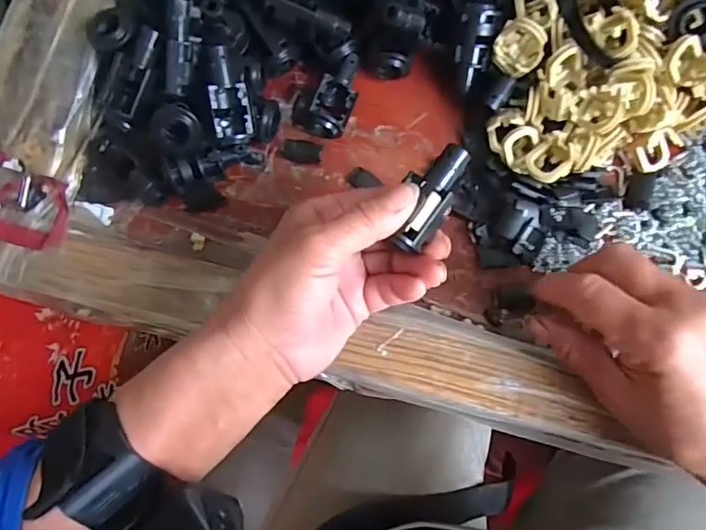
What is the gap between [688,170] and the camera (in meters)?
0.308

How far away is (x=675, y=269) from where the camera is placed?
0.297 meters

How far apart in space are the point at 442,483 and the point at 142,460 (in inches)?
9.88

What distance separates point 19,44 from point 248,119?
0.150 metres

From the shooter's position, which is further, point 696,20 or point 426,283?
point 696,20

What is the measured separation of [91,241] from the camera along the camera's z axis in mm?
290

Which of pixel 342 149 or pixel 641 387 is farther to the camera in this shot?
pixel 342 149

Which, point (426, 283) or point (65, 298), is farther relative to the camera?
point (65, 298)

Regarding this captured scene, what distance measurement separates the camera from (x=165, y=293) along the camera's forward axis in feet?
0.928

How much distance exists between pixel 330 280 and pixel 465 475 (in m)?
0.259

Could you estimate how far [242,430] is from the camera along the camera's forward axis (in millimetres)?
226

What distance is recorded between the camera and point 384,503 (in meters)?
0.358

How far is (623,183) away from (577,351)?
12.3 cm

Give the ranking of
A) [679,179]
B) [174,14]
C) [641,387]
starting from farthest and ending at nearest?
[679,179], [174,14], [641,387]

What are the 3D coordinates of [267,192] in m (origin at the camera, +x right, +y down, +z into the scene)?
(-0.053, -0.045, 0.308)

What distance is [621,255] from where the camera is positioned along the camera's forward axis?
0.235 m

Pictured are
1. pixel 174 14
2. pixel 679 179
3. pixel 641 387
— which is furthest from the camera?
pixel 679 179

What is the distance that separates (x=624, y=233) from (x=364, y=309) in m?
0.166

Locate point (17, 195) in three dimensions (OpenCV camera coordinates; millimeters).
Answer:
(-197, -41, 288)

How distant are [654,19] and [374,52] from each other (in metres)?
0.157

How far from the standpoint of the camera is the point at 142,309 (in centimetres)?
28.0

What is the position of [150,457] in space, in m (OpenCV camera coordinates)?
(-0.084, 0.080, 0.208)

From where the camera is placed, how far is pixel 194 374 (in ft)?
0.682
